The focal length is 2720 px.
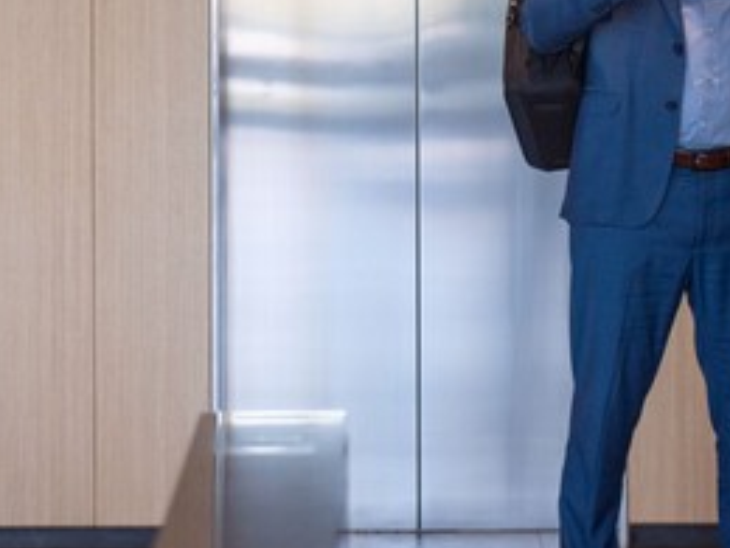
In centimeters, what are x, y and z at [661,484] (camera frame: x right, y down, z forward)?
(73, 52, 674)

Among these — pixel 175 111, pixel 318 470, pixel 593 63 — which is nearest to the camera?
pixel 318 470

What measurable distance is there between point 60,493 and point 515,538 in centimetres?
114

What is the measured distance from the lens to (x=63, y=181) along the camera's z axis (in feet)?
22.1

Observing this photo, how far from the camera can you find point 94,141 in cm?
673

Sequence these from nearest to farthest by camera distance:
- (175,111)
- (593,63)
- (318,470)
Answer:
(318,470)
(593,63)
(175,111)

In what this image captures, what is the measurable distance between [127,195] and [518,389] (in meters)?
1.10

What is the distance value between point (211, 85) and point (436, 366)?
36.3 inches

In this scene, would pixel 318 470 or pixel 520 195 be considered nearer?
pixel 318 470

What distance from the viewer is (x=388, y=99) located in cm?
688

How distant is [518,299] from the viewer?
6.91 meters

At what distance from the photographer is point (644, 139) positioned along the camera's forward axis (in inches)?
206

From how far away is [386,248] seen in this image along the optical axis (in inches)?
272

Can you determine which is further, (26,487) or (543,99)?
(26,487)

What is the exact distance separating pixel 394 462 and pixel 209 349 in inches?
22.4

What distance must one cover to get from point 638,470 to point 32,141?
1697 mm

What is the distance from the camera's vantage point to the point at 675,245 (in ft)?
17.2

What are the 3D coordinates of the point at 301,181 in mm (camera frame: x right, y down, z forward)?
(-159, -234, 6890)

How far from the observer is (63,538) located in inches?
269

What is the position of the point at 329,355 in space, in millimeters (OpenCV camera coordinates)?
(-88, 205, 6902)

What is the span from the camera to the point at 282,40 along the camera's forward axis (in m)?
6.86

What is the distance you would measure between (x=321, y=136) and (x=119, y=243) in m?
0.58
